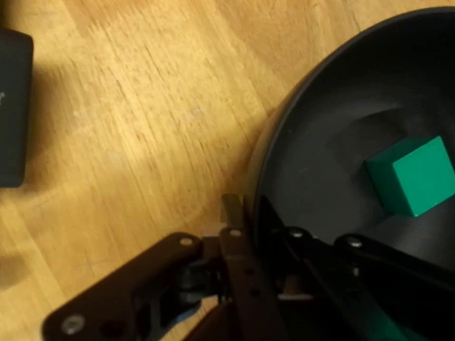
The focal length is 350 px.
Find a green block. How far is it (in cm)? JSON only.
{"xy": [415, 178], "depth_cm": 17.9}
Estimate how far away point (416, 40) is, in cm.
15.2
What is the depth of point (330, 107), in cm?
18.6
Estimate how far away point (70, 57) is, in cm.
19.5
